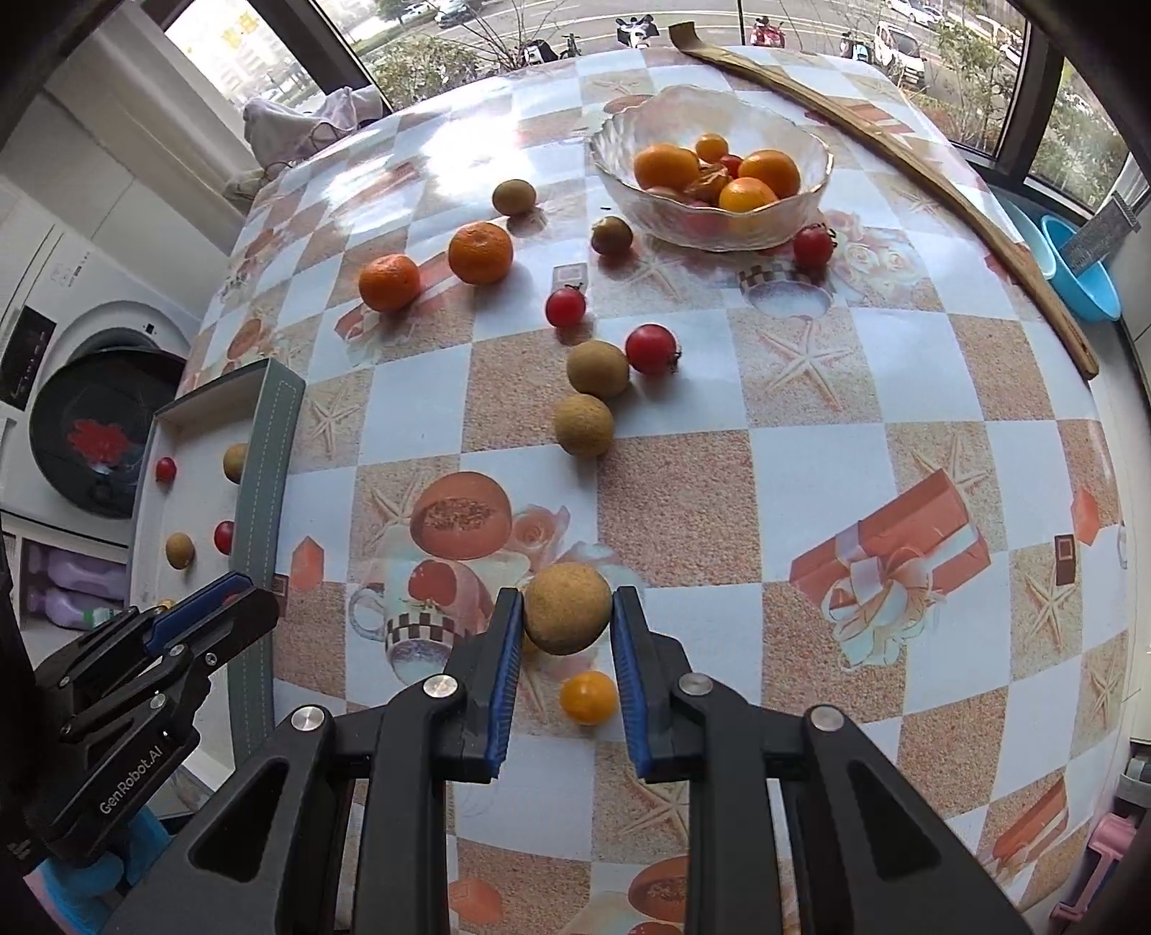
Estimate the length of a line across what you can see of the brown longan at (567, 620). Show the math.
Actual span ≈ 2.6 cm
Edge pixels: (567, 561), (567, 655)
Span in the image = 655 - 561 = 94 px
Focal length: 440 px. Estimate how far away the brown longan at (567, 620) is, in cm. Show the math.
Distance from the camera = focal length × actual span / span in the image = 440 × 2.6 / 94 = 12.2 cm
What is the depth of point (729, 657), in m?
0.154
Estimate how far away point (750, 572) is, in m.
0.160
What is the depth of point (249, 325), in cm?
30.8
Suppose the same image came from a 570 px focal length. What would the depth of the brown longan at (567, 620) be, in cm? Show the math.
Distance from the camera = focal length × actual span / span in the image = 570 × 2.6 / 94 = 15.8 cm
